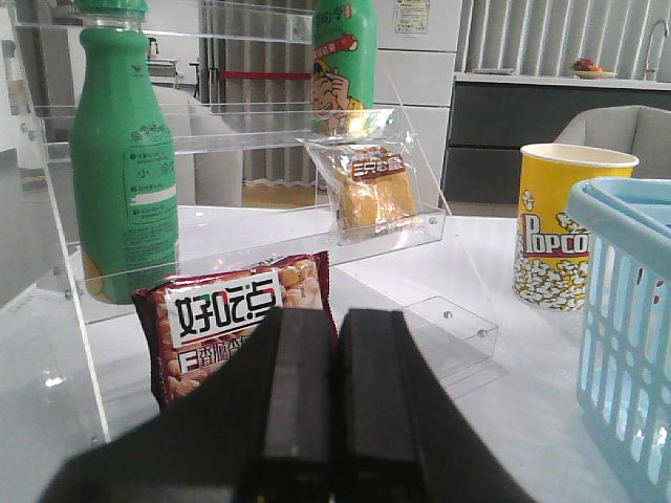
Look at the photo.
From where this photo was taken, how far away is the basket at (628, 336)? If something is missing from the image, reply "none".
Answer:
33.9 cm
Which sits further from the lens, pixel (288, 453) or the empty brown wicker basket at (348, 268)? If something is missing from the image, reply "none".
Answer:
none
